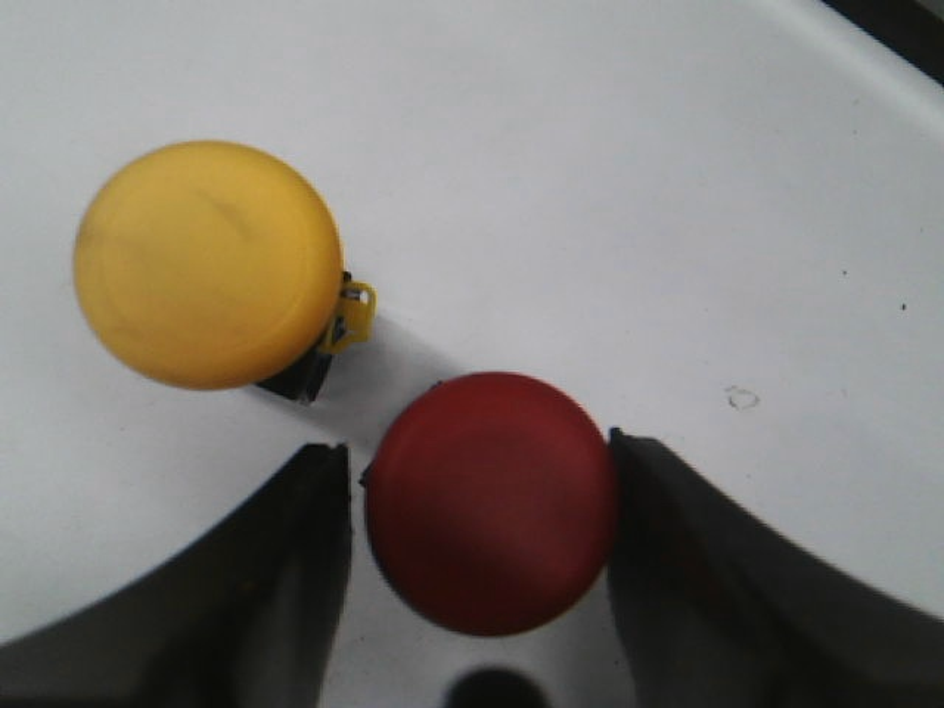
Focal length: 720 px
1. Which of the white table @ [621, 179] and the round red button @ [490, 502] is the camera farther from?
The white table is the more distant one.
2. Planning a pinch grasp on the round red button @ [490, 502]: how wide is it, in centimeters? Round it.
I'd say 4 centimeters.
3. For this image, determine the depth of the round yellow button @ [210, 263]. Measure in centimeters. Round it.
Close to 11 centimeters.
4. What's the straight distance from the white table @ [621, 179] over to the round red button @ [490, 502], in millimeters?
I'd say 122 millimeters.
